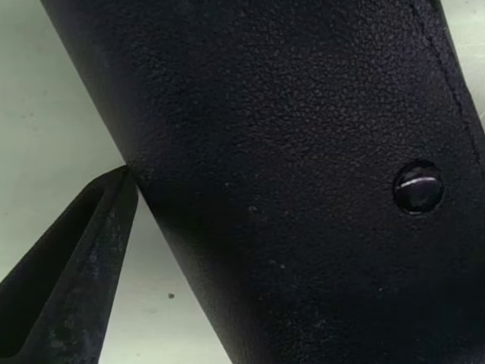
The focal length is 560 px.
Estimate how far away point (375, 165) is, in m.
0.10
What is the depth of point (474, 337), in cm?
11.6
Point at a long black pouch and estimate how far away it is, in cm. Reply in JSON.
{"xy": [300, 174], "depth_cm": 10.0}
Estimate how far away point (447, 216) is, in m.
0.11
